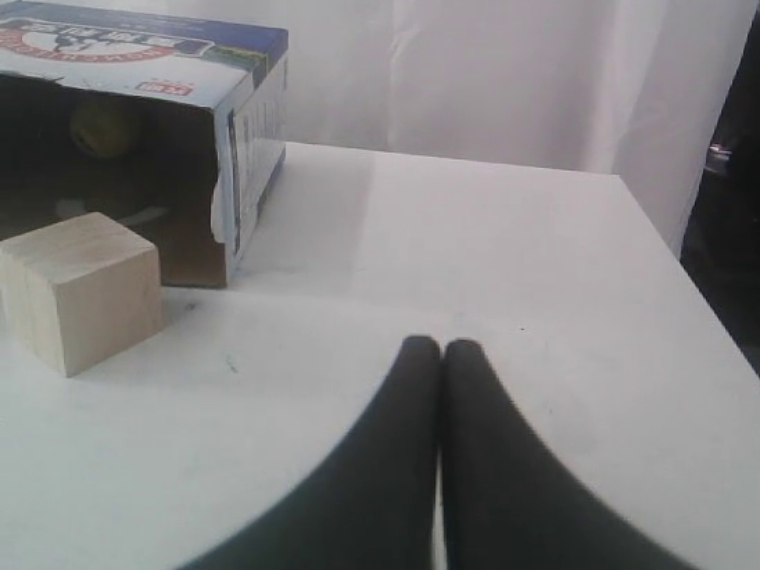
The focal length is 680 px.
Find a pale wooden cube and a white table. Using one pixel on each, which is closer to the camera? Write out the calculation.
Pale wooden cube: pixel (78, 287), depth ≈ 36.6 cm
White table: pixel (498, 237), depth ≈ 59.1 cm
Comparison: 36.6 < 59.1
Answer: pale wooden cube
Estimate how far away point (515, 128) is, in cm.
83.4
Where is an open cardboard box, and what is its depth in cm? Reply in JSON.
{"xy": [253, 149], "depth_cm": 51.5}
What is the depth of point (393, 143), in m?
0.82
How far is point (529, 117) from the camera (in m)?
0.83
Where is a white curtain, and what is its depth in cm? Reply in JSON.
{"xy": [486, 15], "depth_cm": 77.0}
